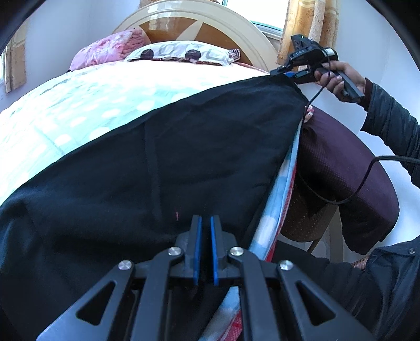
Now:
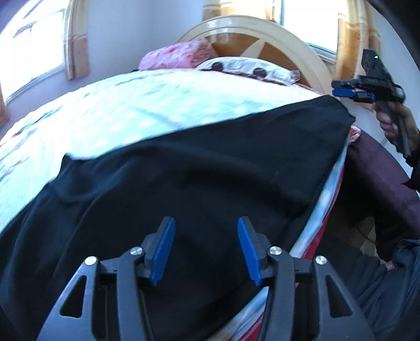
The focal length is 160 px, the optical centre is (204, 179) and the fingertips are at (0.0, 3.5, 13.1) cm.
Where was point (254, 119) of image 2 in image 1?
[156, 118]
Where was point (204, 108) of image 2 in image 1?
[103, 112]
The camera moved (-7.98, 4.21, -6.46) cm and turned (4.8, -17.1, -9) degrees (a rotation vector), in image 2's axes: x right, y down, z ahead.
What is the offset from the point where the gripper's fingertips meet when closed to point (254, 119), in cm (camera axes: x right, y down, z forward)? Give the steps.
Match in image 1: (156, 118)
Lens distortion: too large to triangulate
Estimated depth ≈ 25.3 cm
Right of the camera ≈ 8.6 cm
Down from the camera ≈ -10.3 cm
Offset = (right, down, depth) − fingertips = (8.6, -10.3, 25.3) − (0.0, 3.5, 13.1) = (8.6, -13.8, 12.2) cm
Would closing now pinch that exact spot? no
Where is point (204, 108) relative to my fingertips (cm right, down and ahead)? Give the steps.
Match in image 1: (103, 112)
Lens distortion: too large to triangulate
Estimated depth ≈ 32.3 cm
Right of the camera ≈ -0.1 cm
Down from the camera ≈ -15.4 cm
Offset = (right, down, depth) − fingertips = (-0.1, -15.4, 32.3) − (0.0, 3.5, 13.1) = (-0.1, -18.9, 19.2) cm
Would closing now pinch that exact spot? no
